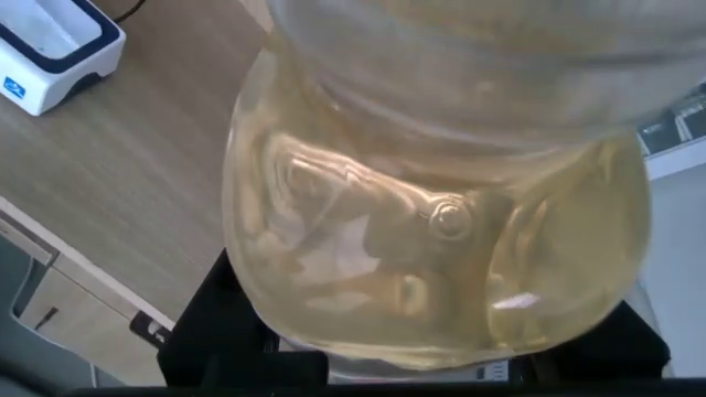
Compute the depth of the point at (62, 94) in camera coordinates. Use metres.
0.425 metres
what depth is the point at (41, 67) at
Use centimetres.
39.1 centimetres
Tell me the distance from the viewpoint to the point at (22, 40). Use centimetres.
38.9 centimetres
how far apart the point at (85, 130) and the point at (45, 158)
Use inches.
2.3 inches
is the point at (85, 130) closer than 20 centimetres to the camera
no
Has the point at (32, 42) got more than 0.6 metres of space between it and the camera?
no
